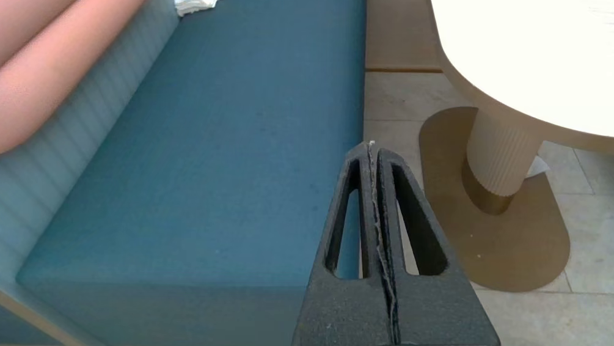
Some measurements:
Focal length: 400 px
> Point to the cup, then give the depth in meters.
I don't see the cup anywhere in the frame.
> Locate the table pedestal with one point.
x=501, y=161
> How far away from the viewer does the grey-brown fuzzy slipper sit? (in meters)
I'd need a view that shows the grey-brown fuzzy slipper, and this one doesn't.
